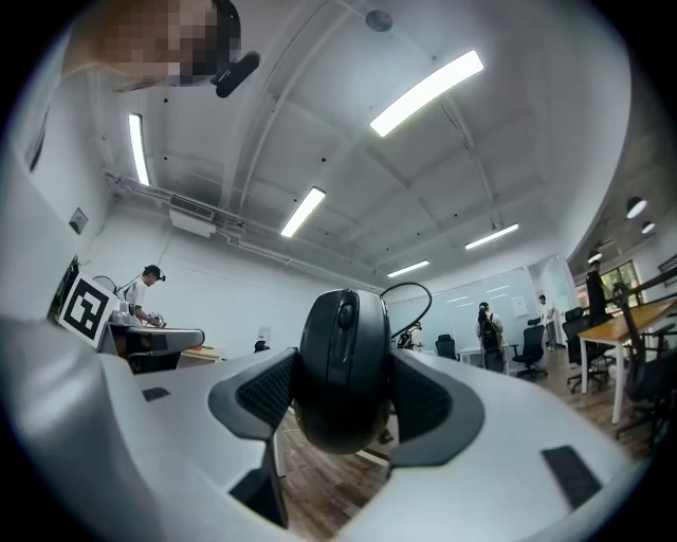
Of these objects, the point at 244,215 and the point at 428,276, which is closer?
the point at 244,215

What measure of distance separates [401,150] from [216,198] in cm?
393.7

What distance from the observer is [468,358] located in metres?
3.28

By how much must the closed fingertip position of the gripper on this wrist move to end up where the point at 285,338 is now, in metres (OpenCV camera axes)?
(-1.385, 1.569, 3.508)

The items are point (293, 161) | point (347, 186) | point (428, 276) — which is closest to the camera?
point (293, 161)

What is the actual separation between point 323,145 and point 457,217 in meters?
3.71

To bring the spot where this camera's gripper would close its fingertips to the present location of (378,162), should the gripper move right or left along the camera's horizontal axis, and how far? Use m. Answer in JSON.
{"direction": "right", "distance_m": 0.661}

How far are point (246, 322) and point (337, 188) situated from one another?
11.645ft

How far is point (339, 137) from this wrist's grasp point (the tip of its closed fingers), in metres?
2.99

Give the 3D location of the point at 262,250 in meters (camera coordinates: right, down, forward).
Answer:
(-1.771, -0.479, 3.339)

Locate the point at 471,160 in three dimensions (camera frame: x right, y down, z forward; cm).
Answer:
(244.9, -211.6, 216.4)

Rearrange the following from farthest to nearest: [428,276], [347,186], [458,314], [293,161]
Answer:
[428,276]
[458,314]
[347,186]
[293,161]

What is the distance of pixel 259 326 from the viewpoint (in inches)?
131.72

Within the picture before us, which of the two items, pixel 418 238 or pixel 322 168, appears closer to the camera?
pixel 322 168

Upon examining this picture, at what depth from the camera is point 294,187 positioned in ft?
9.96

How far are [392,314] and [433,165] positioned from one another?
492.8cm

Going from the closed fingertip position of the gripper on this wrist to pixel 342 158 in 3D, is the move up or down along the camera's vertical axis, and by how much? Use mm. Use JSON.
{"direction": "up", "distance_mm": 2055}

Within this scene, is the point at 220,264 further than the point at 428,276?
No

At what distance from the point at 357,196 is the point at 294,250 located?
89.80 inches

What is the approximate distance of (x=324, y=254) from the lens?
5.09 metres

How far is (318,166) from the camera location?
2635mm

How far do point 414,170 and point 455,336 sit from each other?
14.387ft

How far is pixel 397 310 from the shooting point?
5708mm

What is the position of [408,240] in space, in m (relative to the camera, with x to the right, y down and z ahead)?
(2.099, -0.975, 4.767)

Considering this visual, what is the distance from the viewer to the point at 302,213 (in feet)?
8.01

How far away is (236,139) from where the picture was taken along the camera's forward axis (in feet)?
5.73

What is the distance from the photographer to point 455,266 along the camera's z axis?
442.3cm
